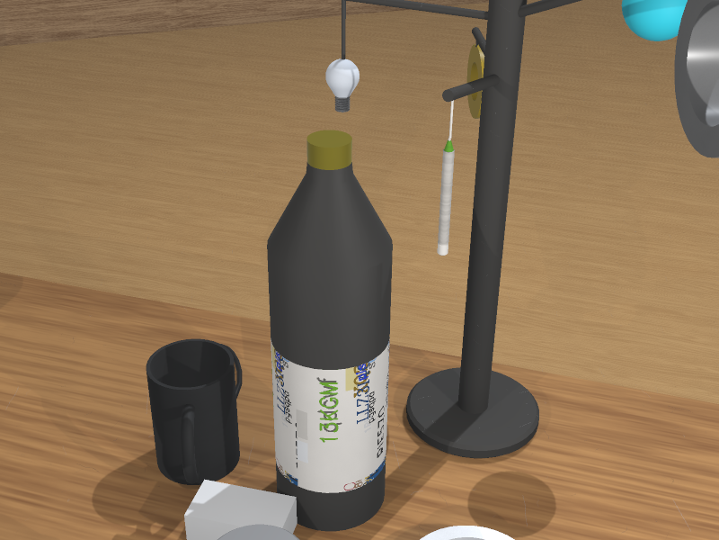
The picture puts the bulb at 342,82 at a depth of seventy-five centimetres.
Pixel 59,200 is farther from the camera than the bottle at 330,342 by two hundred one centimetres.
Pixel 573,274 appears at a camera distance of two hundred thirty-eight centimetres.
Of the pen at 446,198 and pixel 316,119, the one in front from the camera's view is the pen at 446,198.
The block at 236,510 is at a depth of seventy-five centimetres.
